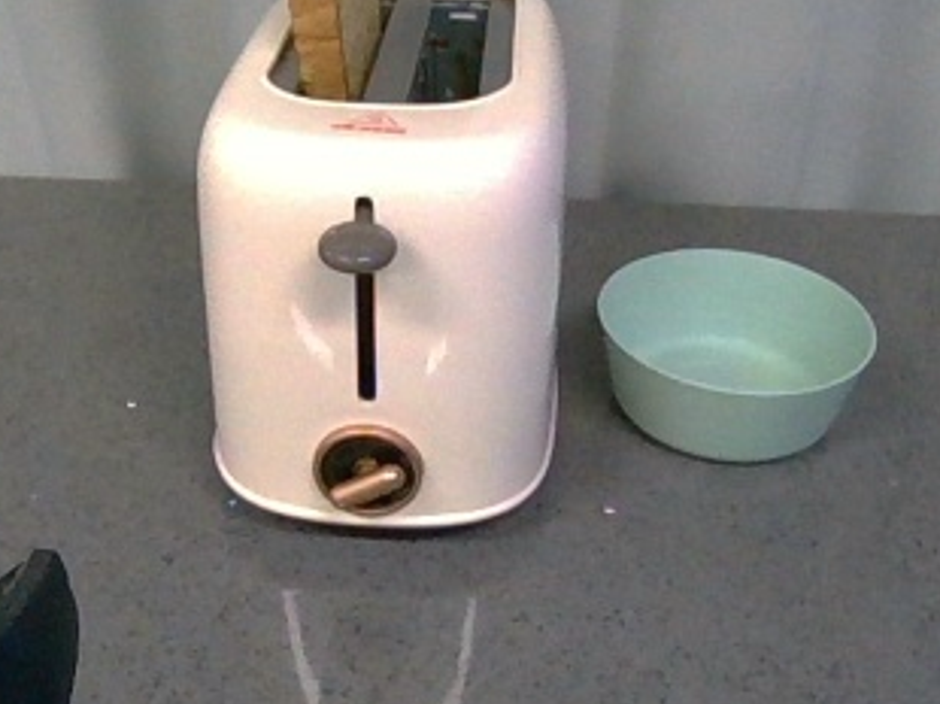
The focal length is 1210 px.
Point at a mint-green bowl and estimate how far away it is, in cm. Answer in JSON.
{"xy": [738, 353], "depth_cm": 57.1}
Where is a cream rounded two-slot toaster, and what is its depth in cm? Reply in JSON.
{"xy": [383, 226], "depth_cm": 37.9}
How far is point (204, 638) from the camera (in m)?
0.420
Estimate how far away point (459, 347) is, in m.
0.404
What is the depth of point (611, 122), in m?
0.715
